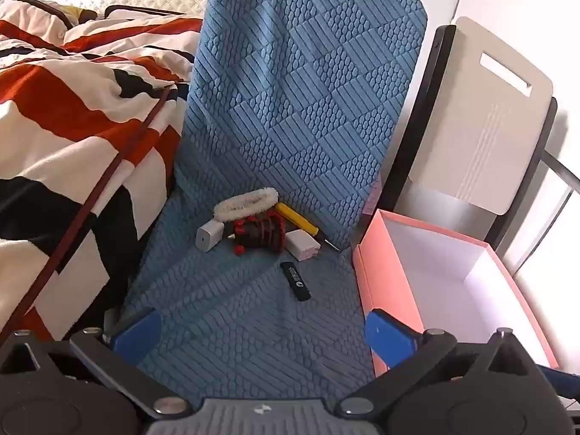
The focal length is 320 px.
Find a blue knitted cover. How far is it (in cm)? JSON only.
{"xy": [306, 62], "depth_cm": 47.1}
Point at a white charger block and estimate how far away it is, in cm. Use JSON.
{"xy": [301, 244], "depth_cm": 59.3}
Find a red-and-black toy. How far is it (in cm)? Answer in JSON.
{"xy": [254, 232], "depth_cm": 56.9}
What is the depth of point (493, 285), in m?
0.538
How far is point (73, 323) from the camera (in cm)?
35.1
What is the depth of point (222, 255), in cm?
56.1
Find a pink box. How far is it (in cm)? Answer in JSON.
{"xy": [430, 276], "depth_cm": 66.3}
